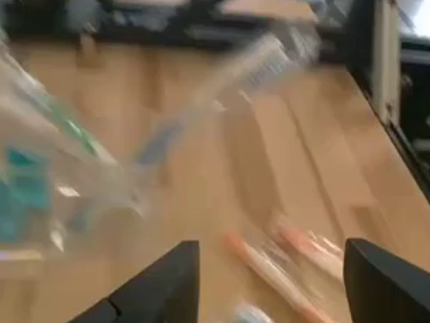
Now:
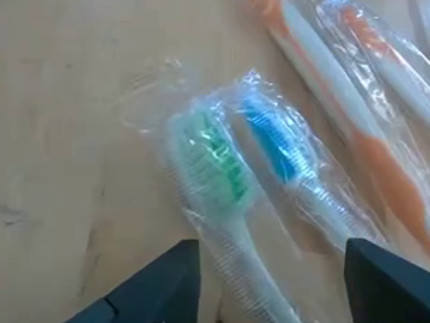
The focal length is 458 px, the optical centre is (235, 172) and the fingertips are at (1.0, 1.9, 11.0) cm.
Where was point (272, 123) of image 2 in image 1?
[252, 320]
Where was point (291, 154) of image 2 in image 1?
out of view
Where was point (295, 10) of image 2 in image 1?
[252, 249]
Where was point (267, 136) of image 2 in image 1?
out of view
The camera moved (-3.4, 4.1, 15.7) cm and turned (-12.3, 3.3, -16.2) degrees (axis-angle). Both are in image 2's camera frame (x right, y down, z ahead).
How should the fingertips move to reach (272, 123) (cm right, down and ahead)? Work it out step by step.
Match in image 1: (252, 320)
Lens distortion: small
Corrected for the turn = (252, 320) rotated by (12.3, -3.3, 16.2) degrees = (199, 214)
Shift in y = 214 − 123 = 91 px
Pixels from centre = 214 − 172 = 42 px
Depth = (focal length × move down − pixels from centre × move ahead) / shift = (458 × 4.1 − 42 × 15.7) / 91 = (1877.8 − 659.4) / 91 = 1218.4 / 91 = 13.4 cm
Right of the camera = (x − centre x) × depth / focal length = (272 − 235) × 13.4 / 458 = 1.1 cm
Down from the camera = (y − centre y) × depth / focal length = (123 − 172) × 13.4 / 458 = -1.4 cm
Offset = (right, down, depth) − fingertips = (1.1, -1.4, 13.4) − (1.0, 1.9, 11.0) = (0.1, -3.3, 2.4) cm
Between the fingers? no
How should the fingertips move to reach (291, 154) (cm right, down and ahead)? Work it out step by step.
Match in image 1: out of view, so can't triangulate
Depth ≈ 13.3 cm
Right of the camera = (x − centre x) × depth / focal length = (291 − 235) × 13.3 / 458 = 1.6 cm
Down from the camera = (y − centre y) × depth / focal length = (154 − 172) × 13.3 / 458 = -0.5 cm
Offset = (right, down, depth) − fingertips = (1.6, -0.5, 13.3) − (1.0, 1.9, 11.0) = (0.6, -2.4, 2.3) cm
Between the fingers? no
